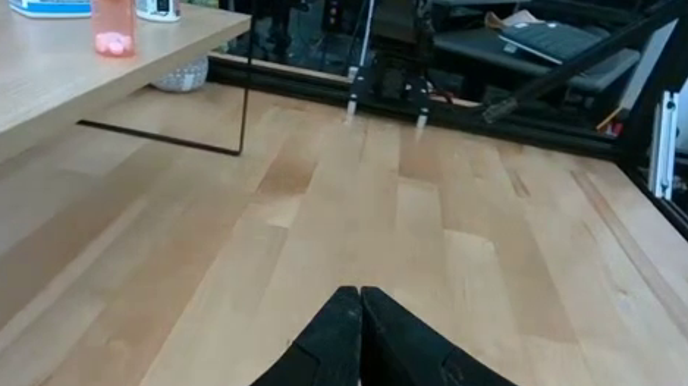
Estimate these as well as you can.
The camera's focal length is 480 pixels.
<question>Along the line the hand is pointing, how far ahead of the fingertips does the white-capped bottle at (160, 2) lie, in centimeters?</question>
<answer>About 33.1 cm</answer>
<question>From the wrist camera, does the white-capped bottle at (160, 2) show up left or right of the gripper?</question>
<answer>Left</answer>
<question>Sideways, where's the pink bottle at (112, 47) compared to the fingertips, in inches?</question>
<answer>5.4 in to the left</answer>
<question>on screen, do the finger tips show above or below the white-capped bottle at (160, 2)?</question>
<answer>Below</answer>
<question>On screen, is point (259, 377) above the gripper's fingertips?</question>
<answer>No</answer>
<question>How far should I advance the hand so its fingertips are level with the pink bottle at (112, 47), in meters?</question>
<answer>About 0.213 m</answer>
